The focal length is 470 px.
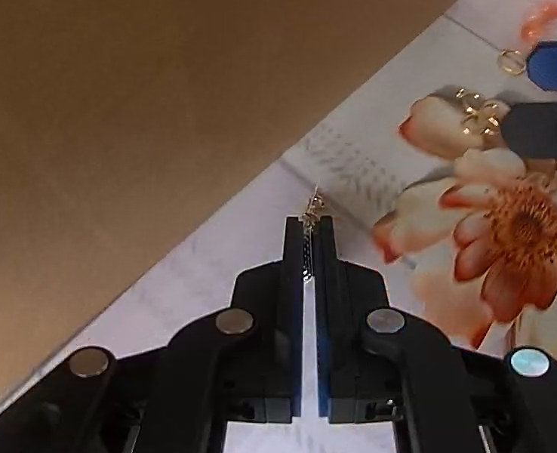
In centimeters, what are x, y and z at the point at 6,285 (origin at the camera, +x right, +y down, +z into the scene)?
(-5.2, 1.4, 7.8)

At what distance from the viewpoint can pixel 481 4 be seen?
172 millimetres

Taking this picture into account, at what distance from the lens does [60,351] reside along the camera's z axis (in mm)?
120

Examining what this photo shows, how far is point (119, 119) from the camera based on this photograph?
69mm

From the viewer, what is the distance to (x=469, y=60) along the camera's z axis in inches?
6.40

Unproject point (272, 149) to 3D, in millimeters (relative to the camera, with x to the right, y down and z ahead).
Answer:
(-2, -22, 135)

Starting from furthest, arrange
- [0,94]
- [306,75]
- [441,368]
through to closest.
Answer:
[306,75] > [441,368] > [0,94]

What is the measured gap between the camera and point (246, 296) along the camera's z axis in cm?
9.3

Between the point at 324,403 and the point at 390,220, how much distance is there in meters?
0.07

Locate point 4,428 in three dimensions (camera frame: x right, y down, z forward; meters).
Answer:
(-0.041, 0.033, 0.057)

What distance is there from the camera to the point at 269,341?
0.08m

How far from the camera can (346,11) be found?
101mm

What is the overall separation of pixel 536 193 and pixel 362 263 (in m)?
0.07

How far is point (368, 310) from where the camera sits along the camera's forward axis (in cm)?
8.5

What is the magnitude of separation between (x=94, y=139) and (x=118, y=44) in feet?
0.06

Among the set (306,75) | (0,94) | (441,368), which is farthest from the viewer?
(306,75)

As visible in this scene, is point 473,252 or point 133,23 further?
point 473,252

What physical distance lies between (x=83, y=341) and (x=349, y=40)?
113 mm

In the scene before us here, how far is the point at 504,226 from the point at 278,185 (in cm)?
7.4

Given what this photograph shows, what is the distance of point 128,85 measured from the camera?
0.06 metres

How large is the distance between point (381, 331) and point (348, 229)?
61mm

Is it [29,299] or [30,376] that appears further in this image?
[30,376]
